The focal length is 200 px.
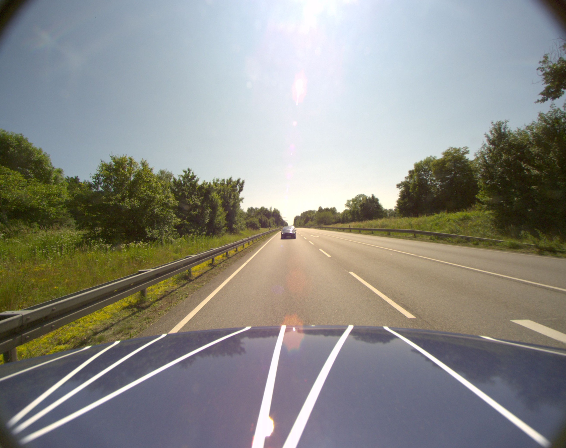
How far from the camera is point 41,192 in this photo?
40.1 ft

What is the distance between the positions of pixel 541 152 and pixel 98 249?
2146 centimetres

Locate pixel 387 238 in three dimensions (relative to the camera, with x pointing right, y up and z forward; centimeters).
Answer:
(934, -114, 1802)

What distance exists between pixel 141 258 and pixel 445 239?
16.9 meters

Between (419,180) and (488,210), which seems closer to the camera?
(488,210)

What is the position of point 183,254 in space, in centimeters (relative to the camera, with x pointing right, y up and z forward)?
(-484, -137, 960)

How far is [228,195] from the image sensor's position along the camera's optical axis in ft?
75.6

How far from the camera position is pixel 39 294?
463 centimetres

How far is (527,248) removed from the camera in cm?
852

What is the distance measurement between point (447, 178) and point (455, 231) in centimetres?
1955

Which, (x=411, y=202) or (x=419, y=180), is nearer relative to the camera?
(x=419, y=180)

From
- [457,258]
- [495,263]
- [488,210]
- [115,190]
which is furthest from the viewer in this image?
[488,210]

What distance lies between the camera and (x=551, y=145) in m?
10.2

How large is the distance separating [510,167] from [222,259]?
1816 centimetres

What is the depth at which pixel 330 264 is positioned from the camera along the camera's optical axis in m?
8.03

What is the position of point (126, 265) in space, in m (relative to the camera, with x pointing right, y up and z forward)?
(-5.34, -1.32, 6.74)

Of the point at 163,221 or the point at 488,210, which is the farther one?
the point at 488,210

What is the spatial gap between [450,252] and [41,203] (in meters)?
23.2

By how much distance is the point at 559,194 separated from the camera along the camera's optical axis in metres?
9.68

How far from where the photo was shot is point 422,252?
32.3 feet

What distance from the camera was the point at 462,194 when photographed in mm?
27171

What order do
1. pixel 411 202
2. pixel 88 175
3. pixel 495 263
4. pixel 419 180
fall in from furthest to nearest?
pixel 411 202 > pixel 419 180 > pixel 88 175 > pixel 495 263

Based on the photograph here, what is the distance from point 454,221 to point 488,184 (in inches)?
181
